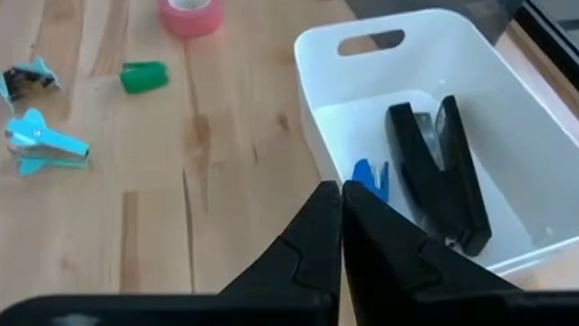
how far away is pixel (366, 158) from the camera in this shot 338 mm
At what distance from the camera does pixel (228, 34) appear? 430 mm
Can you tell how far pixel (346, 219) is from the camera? 89 mm
